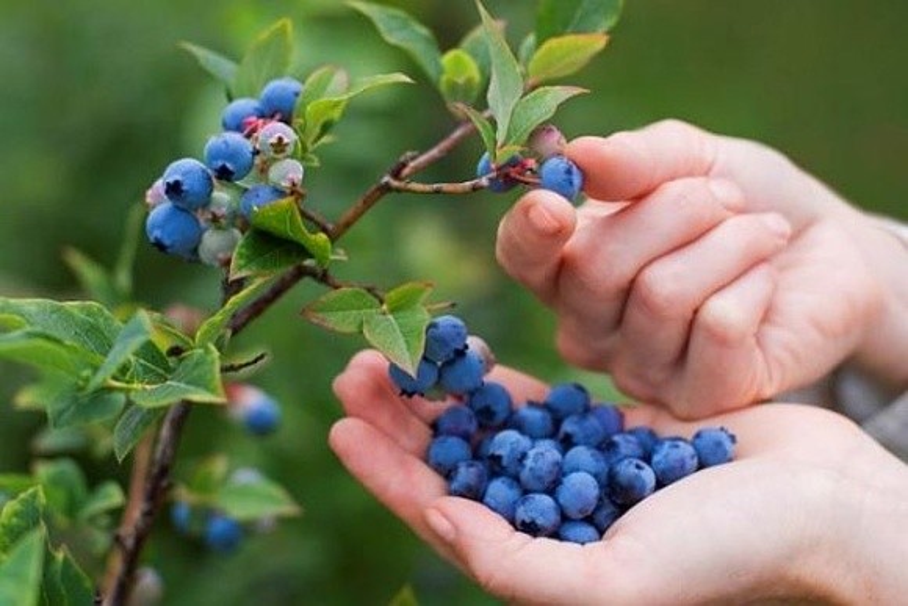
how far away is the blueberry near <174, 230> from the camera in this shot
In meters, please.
Estimated at 0.593 meters.
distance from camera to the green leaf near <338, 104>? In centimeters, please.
Around 59.1 centimeters.
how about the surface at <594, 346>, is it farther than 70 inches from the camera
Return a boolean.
False
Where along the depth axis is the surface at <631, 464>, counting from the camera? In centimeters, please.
Depth: 63.9 centimeters.
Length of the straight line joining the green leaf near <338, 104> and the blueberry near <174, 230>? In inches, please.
2.3 inches
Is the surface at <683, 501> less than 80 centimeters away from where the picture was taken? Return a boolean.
True
